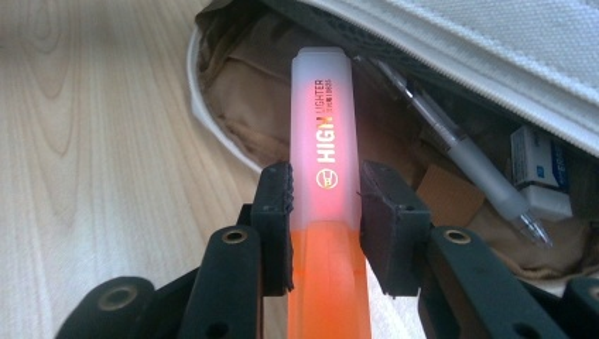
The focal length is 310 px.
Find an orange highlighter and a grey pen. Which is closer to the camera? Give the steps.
Orange highlighter: pixel (329, 314), depth ~ 7.0 cm
Grey pen: pixel (507, 201), depth ~ 12.7 cm
Depths: 7.0 < 12.7
Closer to the camera: orange highlighter
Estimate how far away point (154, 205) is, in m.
0.146
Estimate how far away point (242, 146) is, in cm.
14.3
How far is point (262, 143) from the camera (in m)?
0.146
